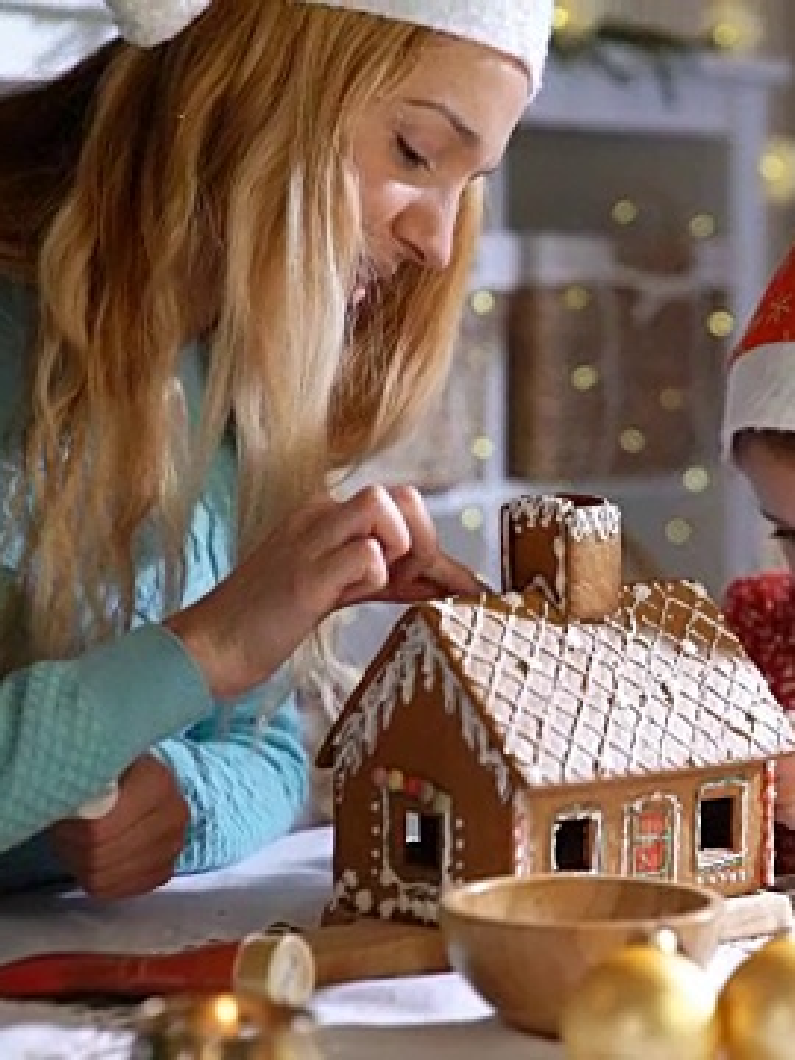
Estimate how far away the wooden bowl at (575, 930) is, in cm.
113.2
